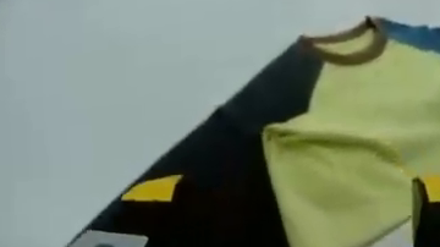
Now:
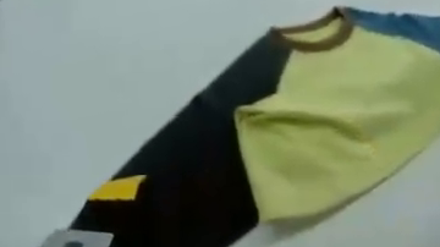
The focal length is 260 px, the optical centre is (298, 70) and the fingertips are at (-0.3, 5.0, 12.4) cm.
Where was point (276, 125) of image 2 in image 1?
[309, 147]
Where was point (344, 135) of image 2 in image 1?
[381, 158]
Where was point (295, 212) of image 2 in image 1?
out of view
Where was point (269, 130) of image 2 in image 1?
[301, 152]
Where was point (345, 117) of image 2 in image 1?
[382, 139]
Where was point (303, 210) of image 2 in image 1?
[340, 246]
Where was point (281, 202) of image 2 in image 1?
[316, 236]
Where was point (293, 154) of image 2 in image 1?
[329, 181]
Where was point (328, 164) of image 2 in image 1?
[365, 192]
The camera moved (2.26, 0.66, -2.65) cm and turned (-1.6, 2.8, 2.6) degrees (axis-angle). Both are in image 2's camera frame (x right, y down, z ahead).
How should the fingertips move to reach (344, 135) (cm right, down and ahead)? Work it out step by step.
In image 1: (381, 158)
Lens distortion: too large to triangulate
Depth ≈ 24.6 cm
Right of the camera ≈ 4.5 cm
Down from the camera ≈ 6.4 cm
Offset = (right, down, depth) − fingertips = (4.5, 6.4, 24.6) − (-0.3, 5.0, 12.4) = (4.8, 1.4, 12.2) cm
Between the fingers? no
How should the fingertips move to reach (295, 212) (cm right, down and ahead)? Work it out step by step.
In image 1: out of view, so can't triangulate
Depth ≈ 17.6 cm
Right of the camera ≈ -0.2 cm
Down from the camera ≈ 10.8 cm
Offset = (right, down, depth) − fingertips = (-0.2, 10.8, 17.6) − (-0.3, 5.0, 12.4) = (0.1, 5.8, 5.2) cm
Between the fingers? no
